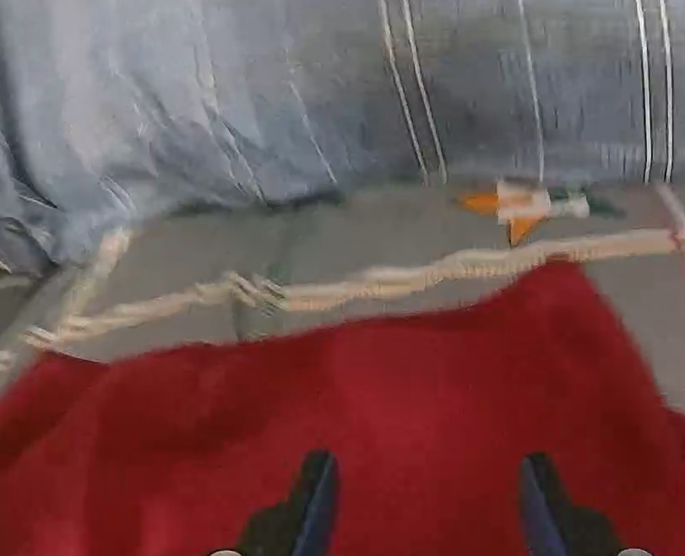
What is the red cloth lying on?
It is lying on a grey fabric cover with pale rope-like lines.
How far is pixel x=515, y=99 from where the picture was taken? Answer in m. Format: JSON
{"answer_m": 0.294}
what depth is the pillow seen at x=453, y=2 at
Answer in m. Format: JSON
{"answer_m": 0.279}
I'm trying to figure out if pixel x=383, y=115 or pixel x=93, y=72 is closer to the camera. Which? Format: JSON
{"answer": "pixel x=383, y=115"}
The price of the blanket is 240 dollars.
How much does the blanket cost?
The blanket costs 240 dollars.
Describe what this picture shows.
A gripper with two dark fingers is over a piece of red cloth, with a grey patterned cover and a blue-grey pillow-like item beyond it.
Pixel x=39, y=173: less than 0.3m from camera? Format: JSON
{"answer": false}
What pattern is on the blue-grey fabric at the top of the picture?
Thin pale stripes
